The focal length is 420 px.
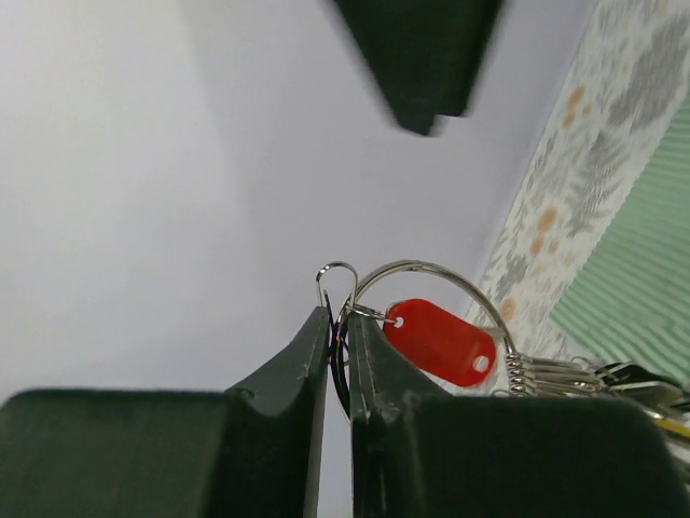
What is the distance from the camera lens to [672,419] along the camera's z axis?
1.093ft

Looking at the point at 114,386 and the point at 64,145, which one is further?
the point at 114,386

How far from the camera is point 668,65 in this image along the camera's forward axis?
49.0 cm

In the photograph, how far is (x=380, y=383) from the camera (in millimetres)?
80

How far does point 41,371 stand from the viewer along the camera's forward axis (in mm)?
682

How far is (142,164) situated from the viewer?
66.3cm

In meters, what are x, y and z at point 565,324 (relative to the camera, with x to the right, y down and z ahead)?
(0.245, 0.067, 0.469)

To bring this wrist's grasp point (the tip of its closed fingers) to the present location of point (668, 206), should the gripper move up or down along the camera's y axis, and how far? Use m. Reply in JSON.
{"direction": "up", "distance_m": 0.076}

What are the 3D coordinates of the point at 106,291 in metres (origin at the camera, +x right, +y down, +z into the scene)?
(-0.395, 0.044, 0.680)

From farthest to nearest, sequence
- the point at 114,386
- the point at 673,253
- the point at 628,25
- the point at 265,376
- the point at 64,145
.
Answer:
the point at 114,386, the point at 64,145, the point at 628,25, the point at 673,253, the point at 265,376

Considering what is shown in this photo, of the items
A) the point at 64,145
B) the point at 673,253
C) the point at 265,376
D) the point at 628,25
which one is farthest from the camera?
the point at 64,145

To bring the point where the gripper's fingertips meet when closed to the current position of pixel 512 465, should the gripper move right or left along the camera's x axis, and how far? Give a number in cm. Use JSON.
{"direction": "right", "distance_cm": 1.6}

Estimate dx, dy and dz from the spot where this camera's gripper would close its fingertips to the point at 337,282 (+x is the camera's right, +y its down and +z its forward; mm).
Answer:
(-13, 12, 584)

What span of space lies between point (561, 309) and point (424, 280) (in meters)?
0.288

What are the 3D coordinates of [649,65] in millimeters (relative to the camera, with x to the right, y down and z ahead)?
(380, -251, 521)

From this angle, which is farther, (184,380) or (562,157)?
(184,380)

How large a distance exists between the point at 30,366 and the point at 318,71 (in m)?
0.674

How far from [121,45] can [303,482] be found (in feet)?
2.510

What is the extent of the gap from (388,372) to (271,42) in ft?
2.314

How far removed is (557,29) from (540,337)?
55.8 cm

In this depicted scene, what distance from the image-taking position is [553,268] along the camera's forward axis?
0.561 metres

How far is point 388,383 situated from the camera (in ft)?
0.262

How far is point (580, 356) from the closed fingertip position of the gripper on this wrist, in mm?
413

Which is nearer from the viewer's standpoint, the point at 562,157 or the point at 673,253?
the point at 673,253

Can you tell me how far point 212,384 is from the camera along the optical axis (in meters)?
0.726

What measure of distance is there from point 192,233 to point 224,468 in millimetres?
705

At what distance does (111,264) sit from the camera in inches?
26.59
